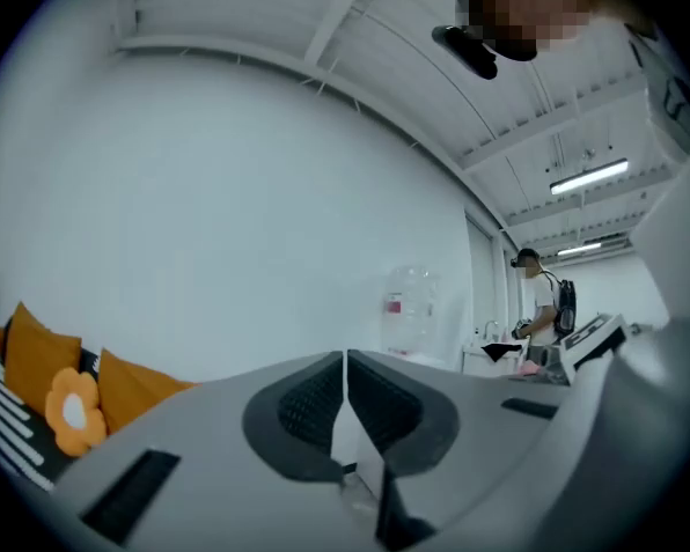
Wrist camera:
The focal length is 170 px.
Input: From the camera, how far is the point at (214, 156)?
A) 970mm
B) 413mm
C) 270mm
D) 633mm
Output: D) 633mm
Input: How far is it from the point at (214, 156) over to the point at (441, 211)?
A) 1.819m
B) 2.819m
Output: A) 1.819m
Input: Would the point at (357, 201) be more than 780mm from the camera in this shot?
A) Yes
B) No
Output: A) Yes
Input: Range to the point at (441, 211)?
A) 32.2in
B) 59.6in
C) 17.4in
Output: B) 59.6in
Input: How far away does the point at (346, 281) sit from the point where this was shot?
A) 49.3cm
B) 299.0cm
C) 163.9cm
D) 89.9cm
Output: D) 89.9cm
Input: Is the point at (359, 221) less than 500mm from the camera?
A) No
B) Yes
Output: A) No
